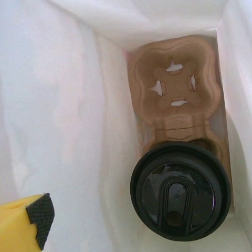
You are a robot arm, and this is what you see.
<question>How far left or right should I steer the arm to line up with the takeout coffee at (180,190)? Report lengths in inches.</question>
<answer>Right 0.9 inches</answer>
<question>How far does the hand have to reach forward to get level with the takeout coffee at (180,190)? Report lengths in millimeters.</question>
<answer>64 millimeters</answer>
